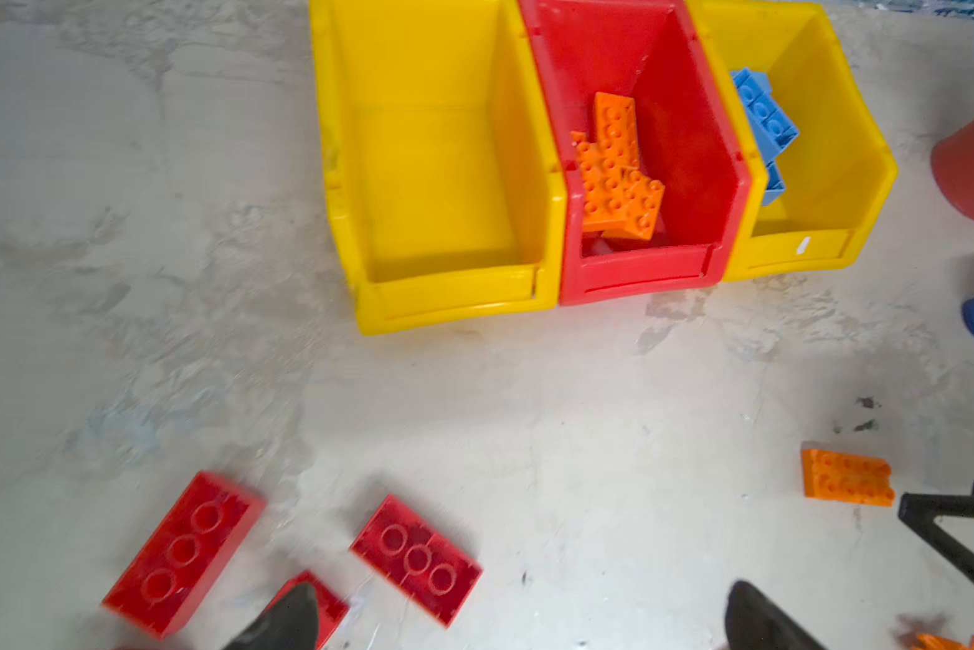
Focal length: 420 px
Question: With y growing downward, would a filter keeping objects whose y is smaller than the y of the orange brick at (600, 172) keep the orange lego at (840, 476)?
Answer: no

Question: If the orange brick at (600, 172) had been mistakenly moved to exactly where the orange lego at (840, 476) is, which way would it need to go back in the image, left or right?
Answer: left

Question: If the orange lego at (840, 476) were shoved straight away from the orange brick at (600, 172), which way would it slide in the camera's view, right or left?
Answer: right

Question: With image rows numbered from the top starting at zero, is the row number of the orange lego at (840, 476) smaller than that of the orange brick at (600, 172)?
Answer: no

